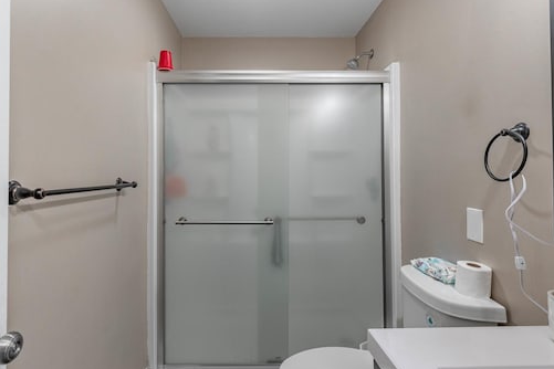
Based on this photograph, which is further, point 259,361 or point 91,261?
point 259,361

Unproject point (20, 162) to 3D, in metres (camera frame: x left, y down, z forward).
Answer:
(0.67, -0.06, 0.89)

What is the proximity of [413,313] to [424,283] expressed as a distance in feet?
0.50

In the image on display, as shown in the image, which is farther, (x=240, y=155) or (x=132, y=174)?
(x=240, y=155)

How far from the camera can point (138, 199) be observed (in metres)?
1.80

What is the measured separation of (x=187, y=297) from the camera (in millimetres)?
2003

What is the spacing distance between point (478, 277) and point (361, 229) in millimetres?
924

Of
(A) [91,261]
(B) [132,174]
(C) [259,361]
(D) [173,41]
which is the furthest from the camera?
(D) [173,41]

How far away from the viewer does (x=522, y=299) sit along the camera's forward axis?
3.39 ft

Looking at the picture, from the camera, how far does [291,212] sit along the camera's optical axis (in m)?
2.03

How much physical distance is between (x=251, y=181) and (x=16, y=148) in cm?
126

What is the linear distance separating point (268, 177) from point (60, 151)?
1144mm

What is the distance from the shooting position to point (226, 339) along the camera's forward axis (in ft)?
6.60

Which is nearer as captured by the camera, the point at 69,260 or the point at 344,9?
the point at 69,260

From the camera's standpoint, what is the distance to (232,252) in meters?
2.02

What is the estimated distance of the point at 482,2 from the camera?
1221 mm

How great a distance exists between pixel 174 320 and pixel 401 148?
66.4 inches

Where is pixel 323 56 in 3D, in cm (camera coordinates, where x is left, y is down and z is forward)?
(-38, -103, 276)

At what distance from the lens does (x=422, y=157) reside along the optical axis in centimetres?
170

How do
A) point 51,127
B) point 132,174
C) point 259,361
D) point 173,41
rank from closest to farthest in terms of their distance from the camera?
point 51,127 → point 132,174 → point 259,361 → point 173,41

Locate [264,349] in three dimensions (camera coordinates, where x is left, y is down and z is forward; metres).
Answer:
(0.07, 1.00, 2.01)

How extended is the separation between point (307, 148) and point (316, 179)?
19cm

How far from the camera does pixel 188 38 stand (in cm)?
274
